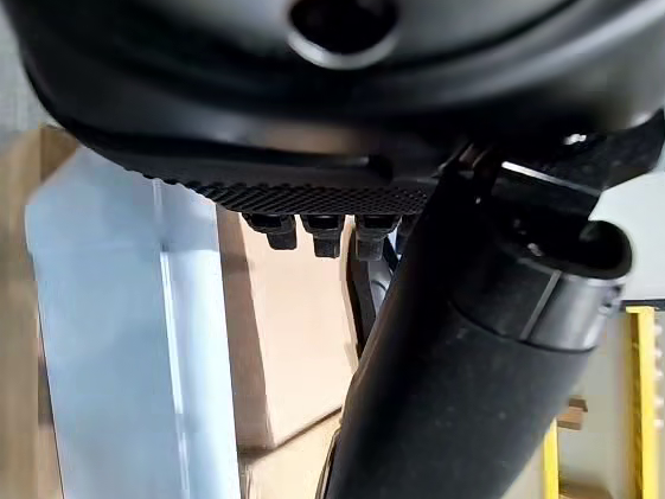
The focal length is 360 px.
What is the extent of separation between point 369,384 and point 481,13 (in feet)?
0.218

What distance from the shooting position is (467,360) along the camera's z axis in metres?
0.061

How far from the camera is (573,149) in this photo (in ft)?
0.178

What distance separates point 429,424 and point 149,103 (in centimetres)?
7.2

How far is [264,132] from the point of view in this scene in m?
0.057

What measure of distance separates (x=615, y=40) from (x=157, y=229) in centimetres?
20.7

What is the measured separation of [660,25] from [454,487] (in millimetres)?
82

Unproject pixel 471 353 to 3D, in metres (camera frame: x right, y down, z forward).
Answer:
(0.024, 0.018, 0.060)

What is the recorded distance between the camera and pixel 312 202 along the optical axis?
0.087 m

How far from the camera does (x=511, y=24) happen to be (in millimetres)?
42

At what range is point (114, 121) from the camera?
5.7 centimetres

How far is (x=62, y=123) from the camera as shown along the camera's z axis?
0.195 ft

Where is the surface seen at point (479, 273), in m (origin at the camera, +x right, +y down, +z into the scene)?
(0.024, 0.004, 0.057)

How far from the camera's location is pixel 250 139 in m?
0.058

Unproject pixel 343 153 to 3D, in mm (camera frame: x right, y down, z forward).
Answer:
(2, -15, 58)

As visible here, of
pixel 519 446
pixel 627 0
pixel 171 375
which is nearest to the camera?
pixel 627 0

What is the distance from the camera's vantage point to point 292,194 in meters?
0.082

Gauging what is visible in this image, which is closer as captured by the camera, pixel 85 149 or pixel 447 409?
pixel 447 409

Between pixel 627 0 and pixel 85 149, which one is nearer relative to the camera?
pixel 627 0

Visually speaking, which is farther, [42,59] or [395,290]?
[395,290]

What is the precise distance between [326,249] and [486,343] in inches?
5.08

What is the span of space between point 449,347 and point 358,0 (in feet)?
0.173

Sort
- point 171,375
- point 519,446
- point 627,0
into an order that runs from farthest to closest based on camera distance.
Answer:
point 171,375 → point 519,446 → point 627,0
